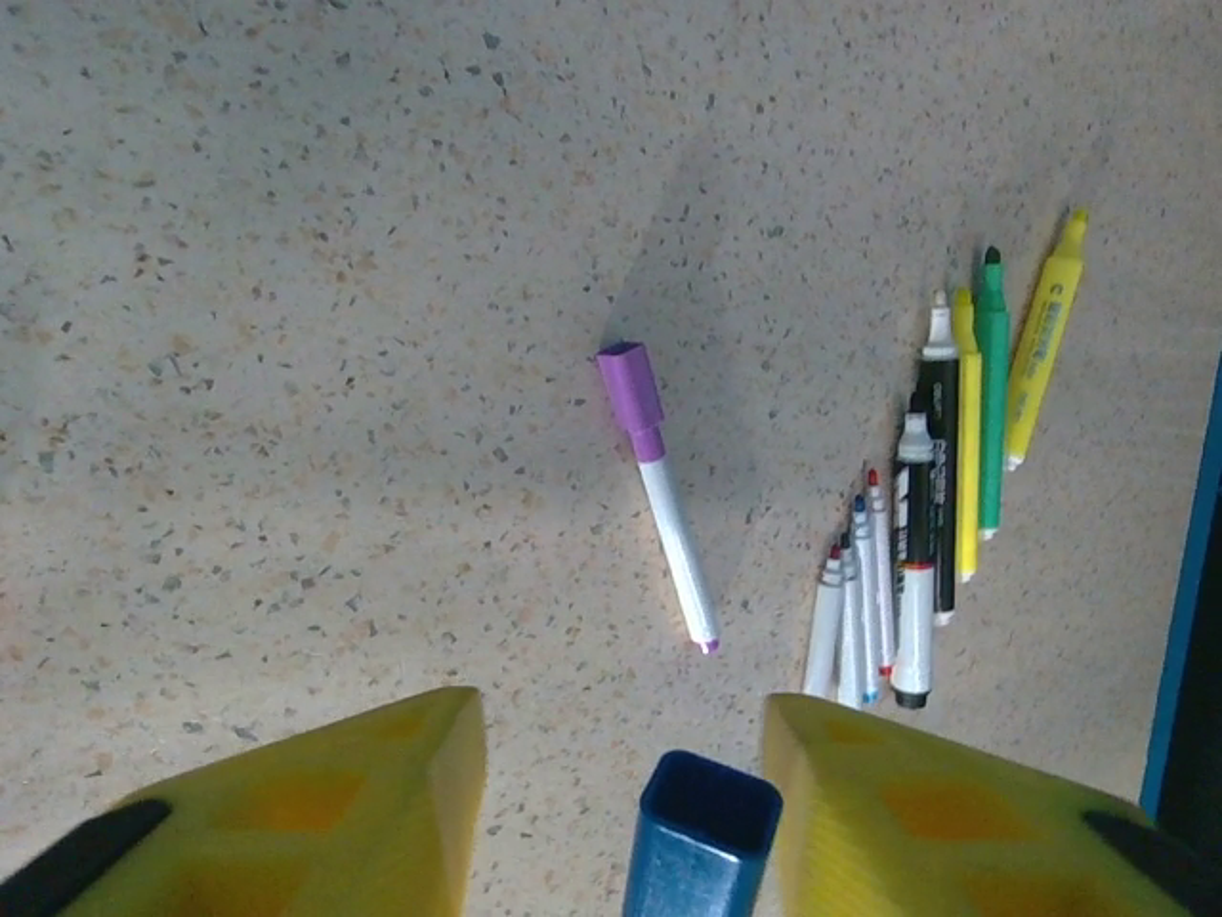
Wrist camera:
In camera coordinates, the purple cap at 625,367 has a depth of 20.8 centimetres.
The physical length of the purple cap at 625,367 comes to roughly 3.6 centimetres.
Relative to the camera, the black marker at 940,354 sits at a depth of 28.8 centimetres.
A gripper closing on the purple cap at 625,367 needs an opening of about 1.4 centimetres.
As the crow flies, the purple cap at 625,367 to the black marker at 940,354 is 14.8 centimetres.
